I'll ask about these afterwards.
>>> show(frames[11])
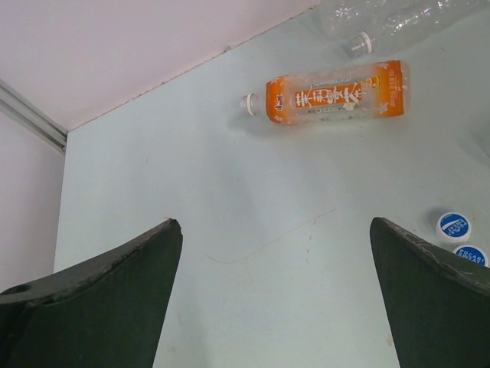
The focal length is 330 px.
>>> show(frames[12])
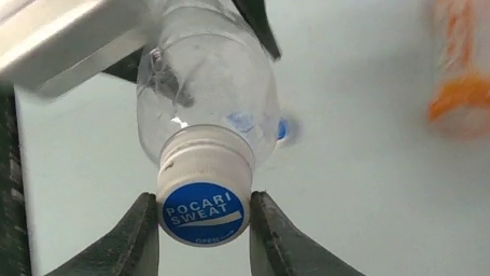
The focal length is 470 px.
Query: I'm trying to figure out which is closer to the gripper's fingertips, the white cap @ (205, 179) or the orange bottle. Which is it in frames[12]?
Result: white cap
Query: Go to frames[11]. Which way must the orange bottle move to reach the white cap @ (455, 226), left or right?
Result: right
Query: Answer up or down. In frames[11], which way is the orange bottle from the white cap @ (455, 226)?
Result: up
